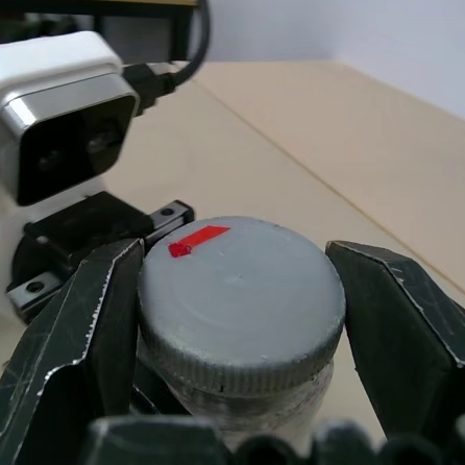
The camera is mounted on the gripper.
Judging by the image, how wide do you think the lid is? (Unit: meters) Leave out the unit.
Answer: 0.043
So how far away from us is the lid in this picture? (Unit: meters) Leave out the unit.
Answer: 0.085
